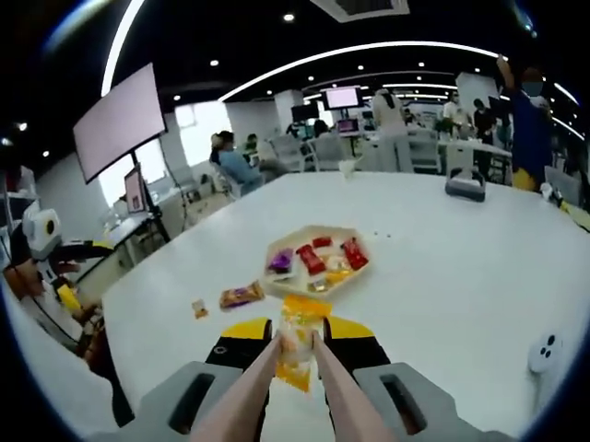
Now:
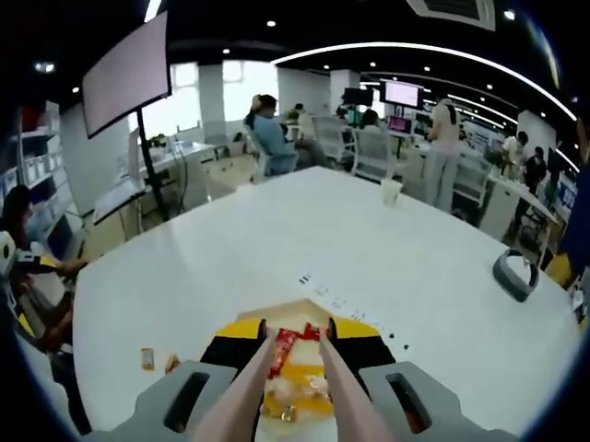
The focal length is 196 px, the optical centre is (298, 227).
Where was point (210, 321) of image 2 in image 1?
[255, 254]
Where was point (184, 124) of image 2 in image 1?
[152, 177]
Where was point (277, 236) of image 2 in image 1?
[279, 207]
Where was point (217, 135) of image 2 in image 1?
[185, 180]
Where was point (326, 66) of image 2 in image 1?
[269, 92]
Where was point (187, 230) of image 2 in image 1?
[207, 227]
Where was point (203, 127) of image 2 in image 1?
[170, 176]
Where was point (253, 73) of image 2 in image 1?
[205, 114]
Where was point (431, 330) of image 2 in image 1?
[406, 216]
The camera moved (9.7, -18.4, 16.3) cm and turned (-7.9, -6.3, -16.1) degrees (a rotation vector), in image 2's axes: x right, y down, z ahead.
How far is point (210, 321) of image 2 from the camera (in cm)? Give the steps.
Same point in image 1: (255, 254)
Lens distortion: too large to triangulate
Estimated depth ≈ 28.5 cm
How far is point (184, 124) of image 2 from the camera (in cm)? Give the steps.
Same point in image 1: (152, 177)
Lens distortion: too large to triangulate
Estimated depth ≈ 345.2 cm
